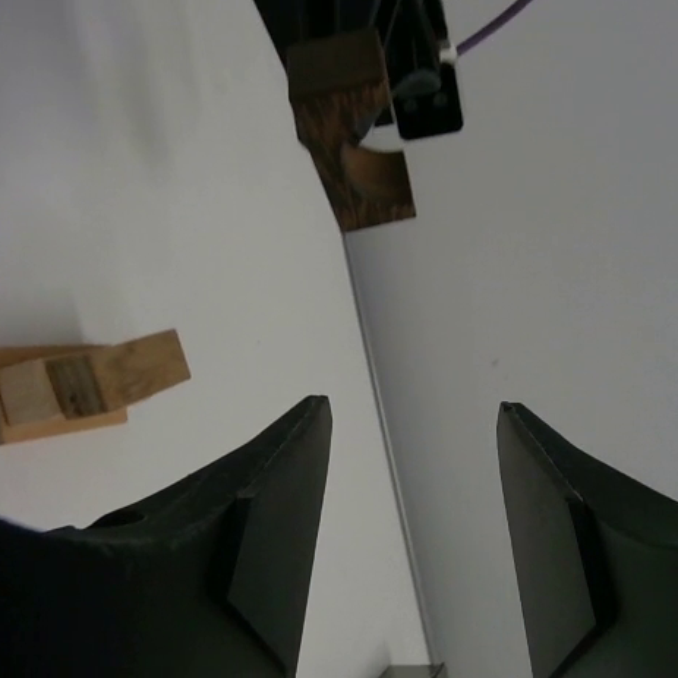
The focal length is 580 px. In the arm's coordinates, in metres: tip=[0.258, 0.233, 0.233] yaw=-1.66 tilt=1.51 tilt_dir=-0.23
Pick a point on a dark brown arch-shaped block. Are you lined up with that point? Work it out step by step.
Dark brown arch-shaped block: at (339, 84)
Going straight down, the gripper lands: left of the picture
Offset right in the picture ≈ -0.037 m (as if seen from straight overhead; perspective puts the point's pixel right of the landing spot)
Offset up in the picture ≈ 0.093 m
Picture right, in the arm's axes = (cos(yaw), sin(yaw)) = (cos(-1.66), sin(-1.66)) = (-0.089, -0.996)
Picture up, in the arm's axes = (-sin(yaw), cos(yaw)) = (0.996, -0.089)
Move = offset right × picture right + offset up × picture up = -0.037 × (-0.089, -0.996) + 0.093 × (0.996, -0.089) = (0.096, 0.029) m
New position = tip + move = (0.258, 0.233) + (0.096, 0.029) = (0.354, 0.262) m
Length of the move = √(0.096² + 0.029²) = 0.100 m
Lined up (within 0.02 m)? 0.100 ≥ 0.02, so no
